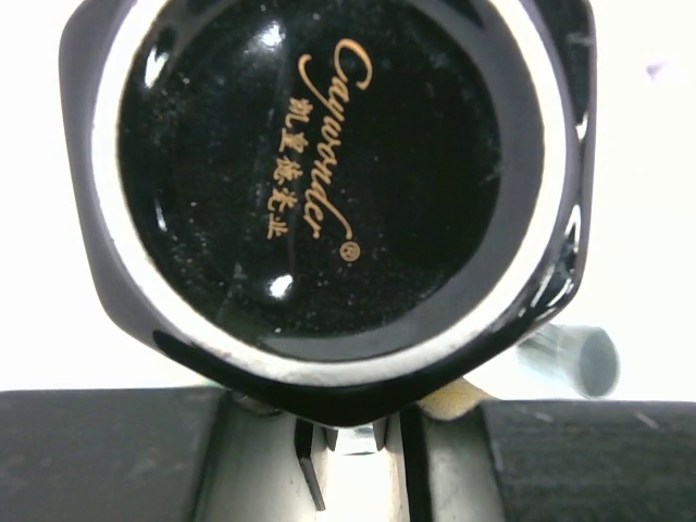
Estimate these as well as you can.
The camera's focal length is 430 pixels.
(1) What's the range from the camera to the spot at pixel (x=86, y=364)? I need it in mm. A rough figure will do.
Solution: 342 mm
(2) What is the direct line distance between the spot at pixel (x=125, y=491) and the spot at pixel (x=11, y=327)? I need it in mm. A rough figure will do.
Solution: 396 mm
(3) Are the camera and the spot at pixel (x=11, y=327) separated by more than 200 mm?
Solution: yes
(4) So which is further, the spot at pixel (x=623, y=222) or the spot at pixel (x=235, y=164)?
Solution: the spot at pixel (x=623, y=222)
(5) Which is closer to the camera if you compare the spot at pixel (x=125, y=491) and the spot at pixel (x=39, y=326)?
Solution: the spot at pixel (x=125, y=491)
